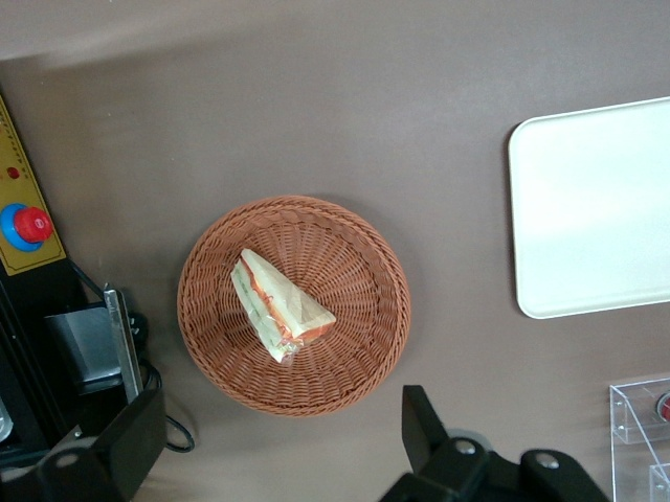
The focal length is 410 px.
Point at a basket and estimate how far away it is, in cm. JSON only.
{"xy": [325, 246], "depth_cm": 53.5}
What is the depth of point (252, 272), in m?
0.50
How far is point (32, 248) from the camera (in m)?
0.50
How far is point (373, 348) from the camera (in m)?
0.54
